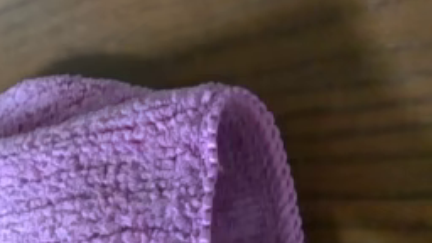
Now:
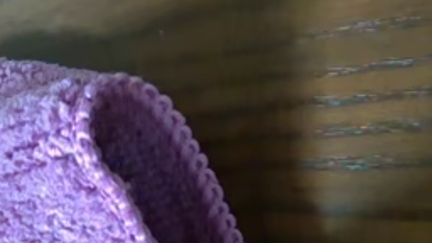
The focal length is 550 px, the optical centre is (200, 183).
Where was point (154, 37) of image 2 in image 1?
[193, 62]
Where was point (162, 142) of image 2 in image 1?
moved
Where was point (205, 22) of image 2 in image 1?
[235, 49]
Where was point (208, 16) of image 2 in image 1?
[238, 44]
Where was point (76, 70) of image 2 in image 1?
[127, 88]
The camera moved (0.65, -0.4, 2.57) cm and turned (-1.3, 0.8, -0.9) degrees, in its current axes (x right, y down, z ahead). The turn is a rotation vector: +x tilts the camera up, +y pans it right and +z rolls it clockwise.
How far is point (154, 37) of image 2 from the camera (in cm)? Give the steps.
Same point in image 1: (193, 62)
Lens distortion: small
Corrected for the turn = (193, 62) rotated by (1.3, -0.8, 0.9) degrees = (187, 49)
Disparity in x = 187 − 154 = 33 px
Pixels from centre = 187 − 200 = -13 px
Depth = (focal length × move right − pixels from centre × move ahead) / disparity = (550 × 0.65 − (-13) × 2.57) / 33 = (357.5 − (-33.41)) / 33 = 390.91 / 33 = 11.8 cm
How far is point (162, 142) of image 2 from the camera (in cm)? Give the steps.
Same point in image 1: it moved, so can't triangulate
Depth by eye ≈ 10.2 cm
